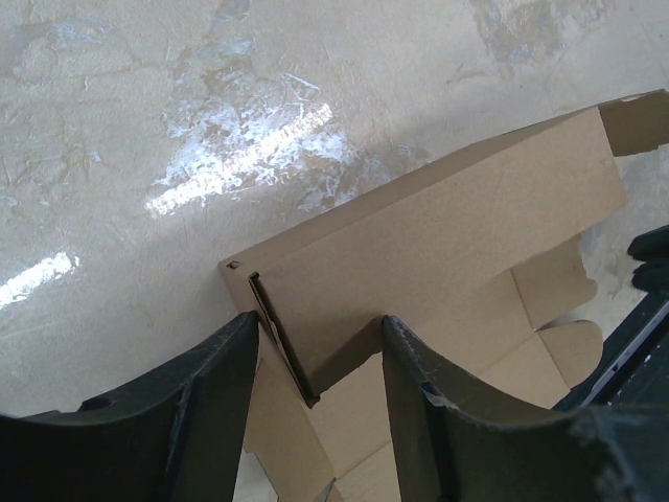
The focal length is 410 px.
Query: What depth would a depth sensor at the camera report for the surface at (507, 181)? Measure in inches.
Result: 6.6 inches
Query: What depth would a depth sensor at the camera report for the surface at (406, 391)? Measure in inches.
Result: 3.7 inches
Query: What depth would a depth sensor at the camera report for the surface at (626, 336)? Measure in inches.
Result: 13.1 inches
Query: What depth would a depth sensor at the camera report for the surface at (160, 472)? Measure in inches.
Result: 2.6 inches
Query: What depth would a depth sensor at the camera report for the surface at (223, 154)? Measure in inches.
Result: 8.4 inches
Query: What depth would a depth sensor at the camera report for the surface at (245, 190)? Measure in inches.
Result: 8.5 inches
Query: Let me check the distance from the surface at (626, 336) to the surface at (160, 472). Measure in inches.
Result: 14.9 inches
